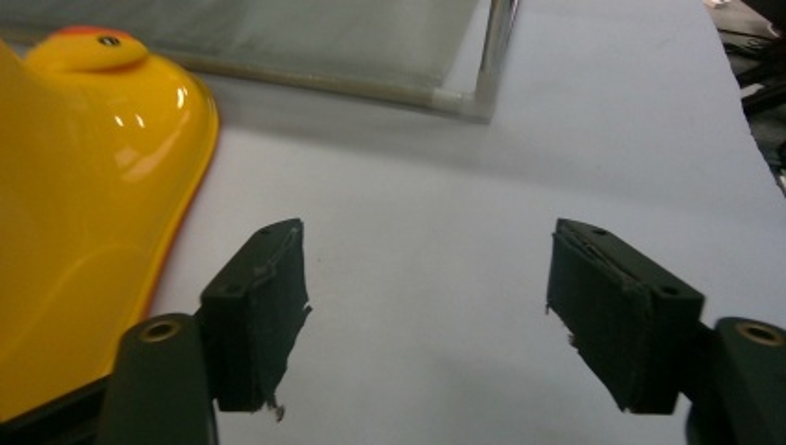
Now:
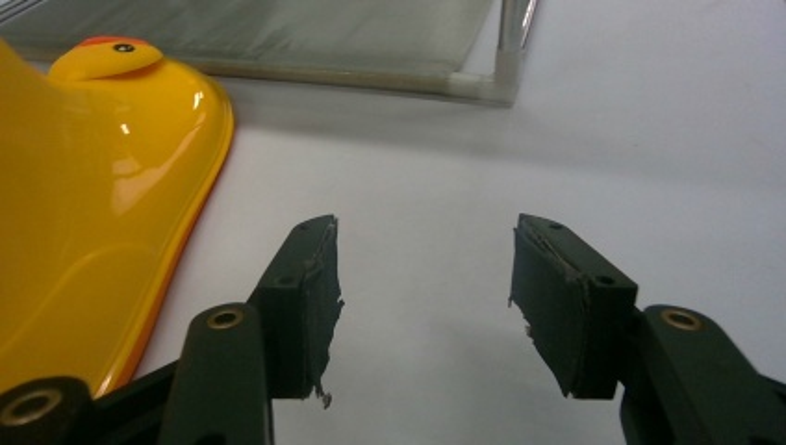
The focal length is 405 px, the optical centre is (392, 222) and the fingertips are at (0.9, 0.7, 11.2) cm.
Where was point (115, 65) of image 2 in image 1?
[100, 59]
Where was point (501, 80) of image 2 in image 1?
[481, 98]
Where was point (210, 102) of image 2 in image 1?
[194, 101]
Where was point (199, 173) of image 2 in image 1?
[185, 172]
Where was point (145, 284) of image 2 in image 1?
[136, 285]
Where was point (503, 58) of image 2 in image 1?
[484, 78]
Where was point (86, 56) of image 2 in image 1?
[68, 47]
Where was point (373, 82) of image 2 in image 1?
[358, 91]
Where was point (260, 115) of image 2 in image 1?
[244, 116]
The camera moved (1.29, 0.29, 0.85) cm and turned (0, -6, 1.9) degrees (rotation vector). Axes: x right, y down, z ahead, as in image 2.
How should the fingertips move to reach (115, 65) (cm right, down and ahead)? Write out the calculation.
In image 1: (100, 59)
Lens distortion: small
Without the rotation = (100, 59) rotated by (0, 6, -1.9) degrees = (155, 78)
Disparity in x = 155 - 115 = 40 px
Pixels from centre = 155 - 392 = -237 px
Depth = (focal length * move right - pixels from centre * move ahead) / disparity = (405 * 1.29 - (-237) * 0.85) / 40 = (522.45 - (-201.45)) / 40 = 723.9 / 40 = 18.1 cm
Right of the camera = (x - centre x) * depth / focal length = (115 - 392) * 18.1 / 405 = -12.4 cm
Down from the camera = (y - centre y) * depth / focal length = (65 - 222) * 18.1 / 405 = -7.0 cm
Offset = (right, down, depth) - fingertips = (-12.4, -7.0, 18.1) - (0.9, 0.7, 11.2) = (-13.3, -7.7, 6.9) cm
If I closed now, would that point be between the fingertips? no
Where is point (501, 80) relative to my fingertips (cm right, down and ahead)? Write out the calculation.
In image 1: (481, 98)
Lens distortion: small
Without the rotation = (481, 98) rotated by (0, 6, -1.9) degrees = (522, 91)
Disparity in x = 522 - 501 = 21 px
Pixels from centre = 522 - 392 = 130 px
Depth = (focal length * move right - pixels from centre * move ahead) / disparity = (405 * 1.29 - 130 * 0.85) / 21 = (522.45 - 110.5) / 21 = 411.95 / 21 = 19.6 cm
Right of the camera = (x - centre x) * depth / focal length = (501 - 392) * 19.6 / 405 = 5.3 cm
Down from the camera = (y - centre y) * depth / focal length = (80 - 222) * 19.6 / 405 = -6.9 cm
Offset = (right, down, depth) - fingertips = (5.3, -6.9, 19.6) - (0.9, 0.7, 11.2) = (4.4, -7.6, 8.4) cm
If I closed now, would that point be between the fingertips? no
